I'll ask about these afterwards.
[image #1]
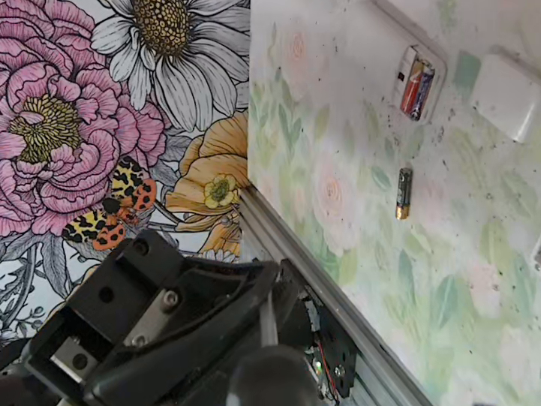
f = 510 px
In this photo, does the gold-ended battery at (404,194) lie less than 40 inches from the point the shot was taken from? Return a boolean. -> true
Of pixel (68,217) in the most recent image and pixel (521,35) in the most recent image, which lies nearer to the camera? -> pixel (521,35) in the most recent image
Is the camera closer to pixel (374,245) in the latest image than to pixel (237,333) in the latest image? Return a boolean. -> false
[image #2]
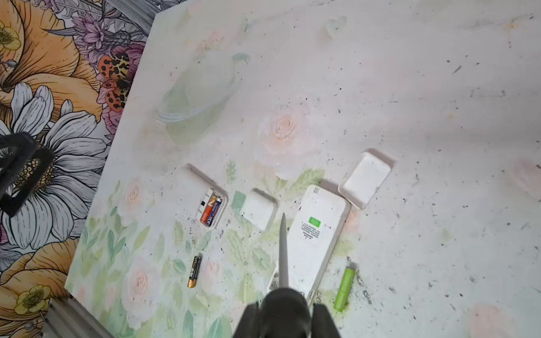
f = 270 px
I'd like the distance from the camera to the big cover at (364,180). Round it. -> about 12 inches
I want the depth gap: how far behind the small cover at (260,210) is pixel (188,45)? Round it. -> about 10 inches
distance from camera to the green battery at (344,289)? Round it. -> about 11 inches
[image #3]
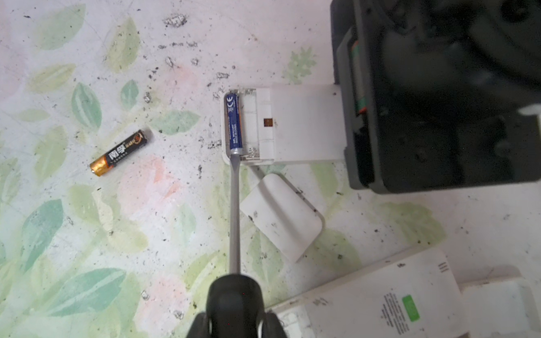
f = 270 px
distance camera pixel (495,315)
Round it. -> about 9 inches
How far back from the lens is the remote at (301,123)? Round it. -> about 8 inches
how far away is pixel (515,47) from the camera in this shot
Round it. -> about 3 inches
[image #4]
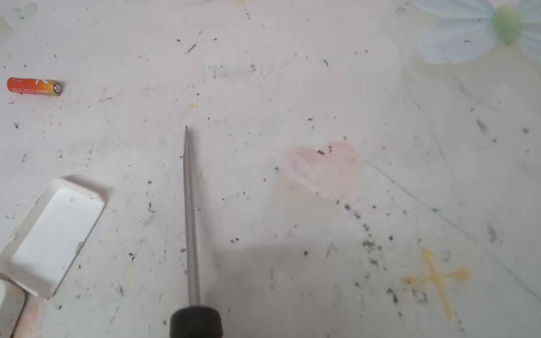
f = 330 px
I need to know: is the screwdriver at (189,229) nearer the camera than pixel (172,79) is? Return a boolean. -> true
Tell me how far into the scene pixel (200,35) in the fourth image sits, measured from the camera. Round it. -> about 9 inches
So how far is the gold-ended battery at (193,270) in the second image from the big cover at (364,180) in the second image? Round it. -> about 11 inches
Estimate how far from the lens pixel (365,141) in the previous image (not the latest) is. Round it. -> about 5 inches
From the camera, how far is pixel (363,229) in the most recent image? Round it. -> about 7 inches
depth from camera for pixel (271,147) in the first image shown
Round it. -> about 29 inches
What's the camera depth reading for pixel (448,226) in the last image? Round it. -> about 7 inches
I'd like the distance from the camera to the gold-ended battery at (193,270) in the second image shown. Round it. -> about 17 inches
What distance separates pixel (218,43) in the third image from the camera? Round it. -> about 9 inches
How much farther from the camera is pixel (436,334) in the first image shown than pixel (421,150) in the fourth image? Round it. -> 9 inches
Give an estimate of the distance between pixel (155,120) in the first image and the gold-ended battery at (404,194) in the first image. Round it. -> about 19 inches
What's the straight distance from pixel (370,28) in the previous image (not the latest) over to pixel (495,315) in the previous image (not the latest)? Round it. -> about 9 inches
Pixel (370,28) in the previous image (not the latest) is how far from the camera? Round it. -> about 5 inches
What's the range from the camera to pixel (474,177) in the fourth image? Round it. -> about 7 inches
